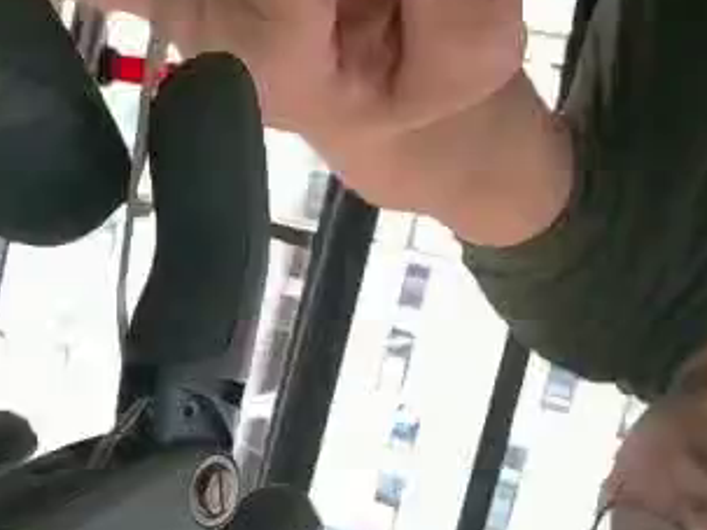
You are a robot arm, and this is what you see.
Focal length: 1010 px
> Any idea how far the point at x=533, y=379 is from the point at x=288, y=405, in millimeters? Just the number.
789
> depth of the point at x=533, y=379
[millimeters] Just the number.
3408
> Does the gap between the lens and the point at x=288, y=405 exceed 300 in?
No
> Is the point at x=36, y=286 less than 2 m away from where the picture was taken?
No
